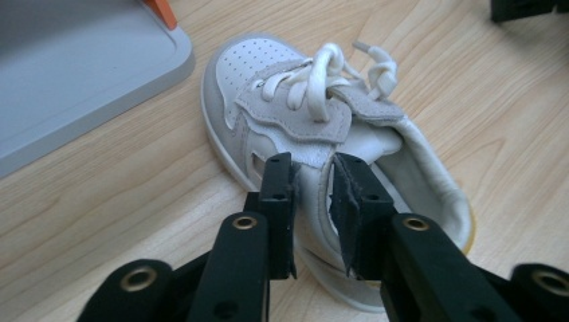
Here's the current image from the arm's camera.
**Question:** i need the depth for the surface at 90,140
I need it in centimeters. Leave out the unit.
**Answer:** 16.7

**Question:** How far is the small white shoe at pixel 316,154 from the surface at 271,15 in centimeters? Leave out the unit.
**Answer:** 17.2

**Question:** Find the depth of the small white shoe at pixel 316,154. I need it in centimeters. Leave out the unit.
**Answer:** 9.1

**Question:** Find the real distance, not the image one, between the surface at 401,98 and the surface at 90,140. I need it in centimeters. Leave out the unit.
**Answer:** 19.7

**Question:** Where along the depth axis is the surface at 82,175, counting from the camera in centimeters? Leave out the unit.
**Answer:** 15.8

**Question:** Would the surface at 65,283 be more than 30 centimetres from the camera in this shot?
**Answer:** nope

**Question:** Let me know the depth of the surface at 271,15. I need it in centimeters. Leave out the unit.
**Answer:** 22.2

